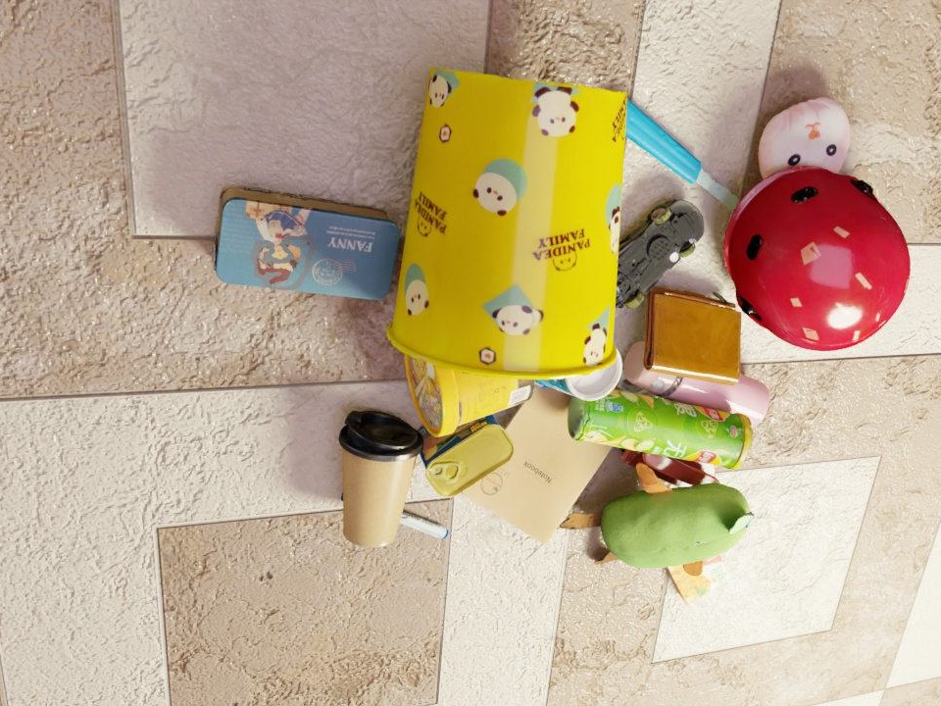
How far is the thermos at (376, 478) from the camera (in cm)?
100.8
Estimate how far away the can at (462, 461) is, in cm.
103.8
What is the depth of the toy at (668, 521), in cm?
116.1
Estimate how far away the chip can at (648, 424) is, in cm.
109.0
